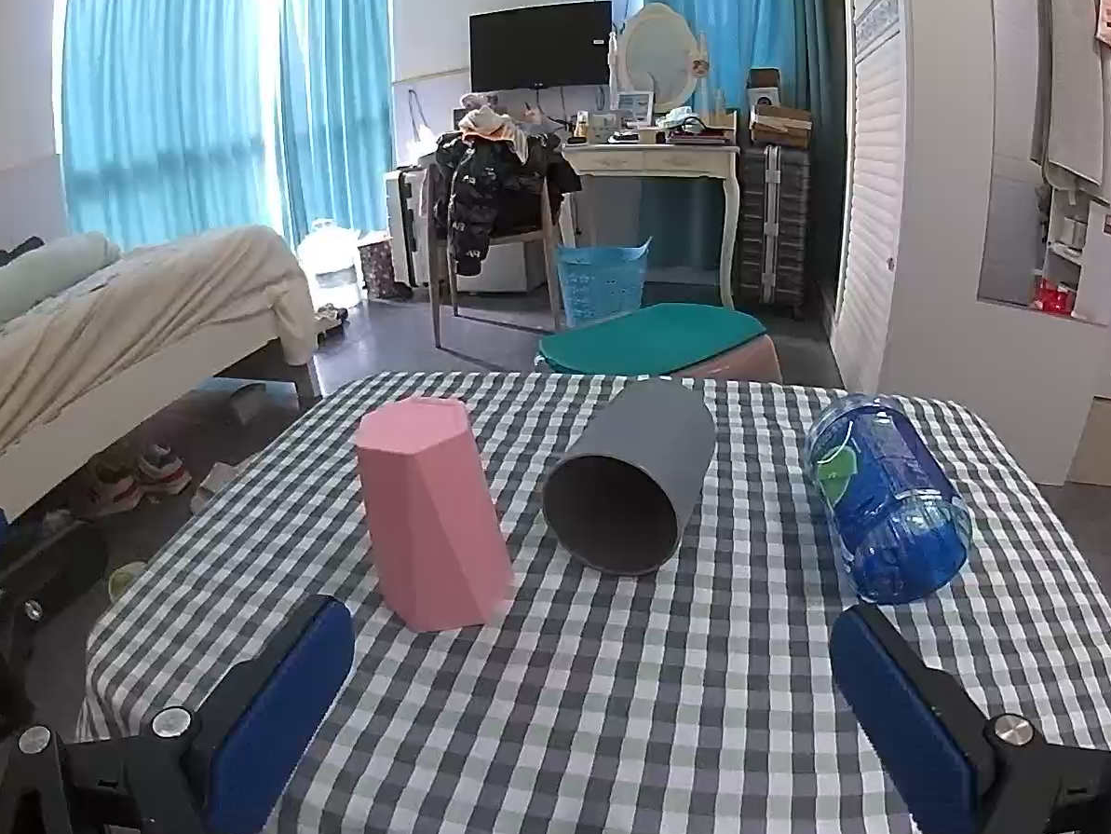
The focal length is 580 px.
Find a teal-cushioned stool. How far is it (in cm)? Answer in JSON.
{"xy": [665, 338], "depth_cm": 72.8}
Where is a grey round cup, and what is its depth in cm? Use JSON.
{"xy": [623, 489], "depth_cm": 33.1}
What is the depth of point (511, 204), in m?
1.78
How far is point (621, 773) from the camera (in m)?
0.19
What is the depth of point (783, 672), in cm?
22.7
